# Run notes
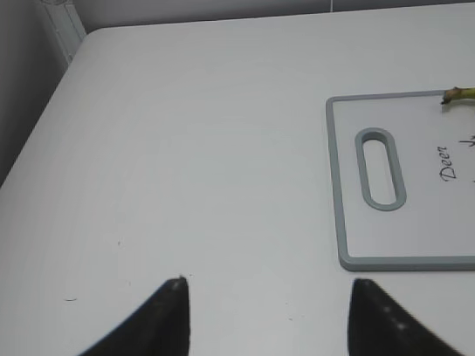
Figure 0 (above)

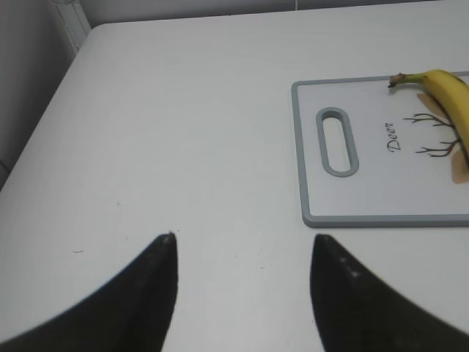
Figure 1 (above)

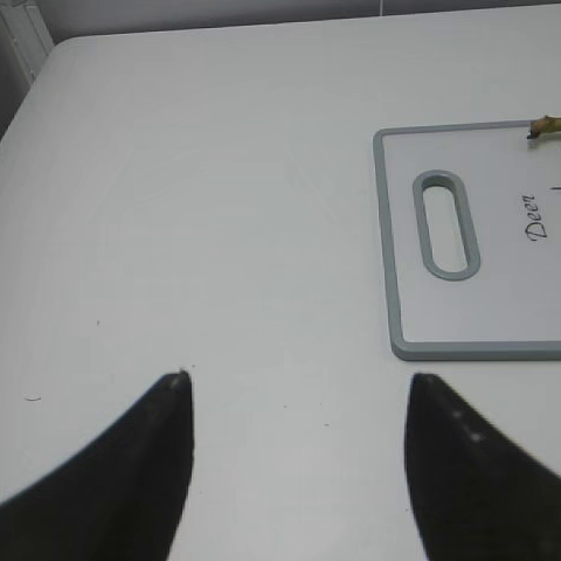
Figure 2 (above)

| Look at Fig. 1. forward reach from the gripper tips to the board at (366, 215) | 22.8 cm |
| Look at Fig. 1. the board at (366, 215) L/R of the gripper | Right |
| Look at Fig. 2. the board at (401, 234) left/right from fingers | Right 8.4 cm |
